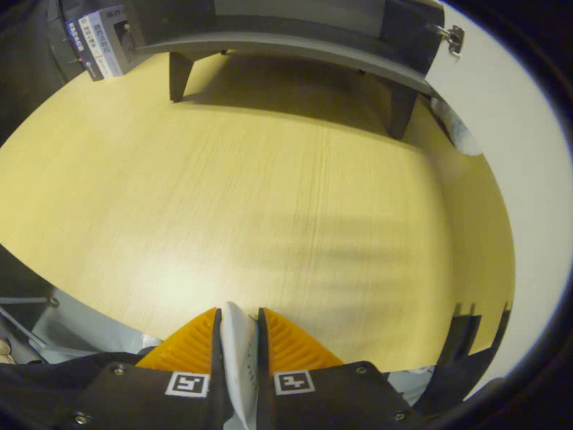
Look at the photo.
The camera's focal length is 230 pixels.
Who is nearer to the camera, the point at (x=295, y=287) or the point at (x=182, y=73)? Answer: point at (x=295, y=287)
Quick check: how far is the point at (x=345, y=95) from the point at (x=271, y=216), in centimetres? Digits only. Answer: 26.5
Can you see a light wooden tabletop? Return a boolean. Answer: True
